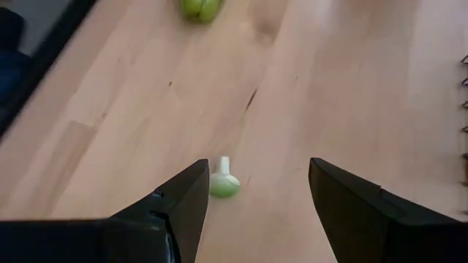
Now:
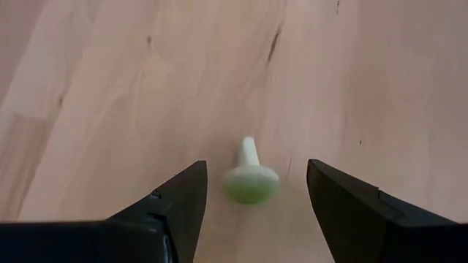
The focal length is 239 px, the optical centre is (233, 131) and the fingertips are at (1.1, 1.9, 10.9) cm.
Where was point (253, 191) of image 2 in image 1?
[223, 190]
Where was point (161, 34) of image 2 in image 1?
[179, 81]
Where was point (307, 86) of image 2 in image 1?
[268, 129]
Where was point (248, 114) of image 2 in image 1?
[227, 142]
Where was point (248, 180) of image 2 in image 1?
[221, 183]
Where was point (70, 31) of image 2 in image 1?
[117, 69]
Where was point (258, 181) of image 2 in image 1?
[227, 184]
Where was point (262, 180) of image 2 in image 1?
[230, 183]
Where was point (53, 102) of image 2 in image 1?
[99, 115]
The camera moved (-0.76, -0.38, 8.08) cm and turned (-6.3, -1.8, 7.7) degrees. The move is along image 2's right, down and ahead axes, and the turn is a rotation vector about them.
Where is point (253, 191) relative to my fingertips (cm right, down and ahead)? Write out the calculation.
Same point in image 1: (223, 190)
Lens distortion: small
Without the rotation = (223, 190) rotated by (6.3, 1.8, -7.7) degrees = (237, 163)
Shift in y = 163 - 191 = -28 px
Pixels from centre = 163 - 131 = 32 px
Depth = (focal length · move down - pixels from centre · move ahead) / shift = (239 · (-0.38) - 32 · 8.08) / (-28) = (-90.82 - 258.56) / (-28) = -349.38 / (-28) = 12.5 cm
Right of the camera = (x - centre x) · depth / focal length = (253 - 233) · 12.5 / 239 = 1.0 cm
Down from the camera = (y - centre y) · depth / focal length = (191 - 131) · 12.5 / 239 = 3.1 cm
Offset = (right, down, depth) - fingertips = (1.0, 3.1, 12.5) - (1.1, 1.9, 10.9) = (-0.1, 1.2, 1.6) cm
Would the fingertips close on that exact spot? maybe
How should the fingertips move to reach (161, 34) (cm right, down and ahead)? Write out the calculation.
Same point in image 1: (179, 81)
Lens distortion: small
Without the rotation = (179, 81) rotated by (6.3, 1.8, -7.7) degrees = (177, 61)
Shift in y = 61 - 34 = 27 px
Pixels from centre = 61 - 131 = -70 px
Depth = (focal length · move down - pixels from centre · move ahead) / shift = (239 · (-0.38) - (-70) · 8.08) / 27 = (-90.82 - (-565.6)) / 27 = 474.78 / 27 = 17.6 cm
Right of the camera = (x - centre x) · depth / focal length = (161 - 233) · 17.6 / 239 = -5.3 cm
Down from the camera = (y - centre y) · depth / focal length = (34 - 131) · 17.6 / 239 = -7.1 cm
Offset = (right, down, depth) - fingertips = (-5.3, -7.1, 17.6) - (1.1, 1.9, 10.9) = (-6.4, -9.0, 6.7) cm
Would the fingertips close on that exact spot? no
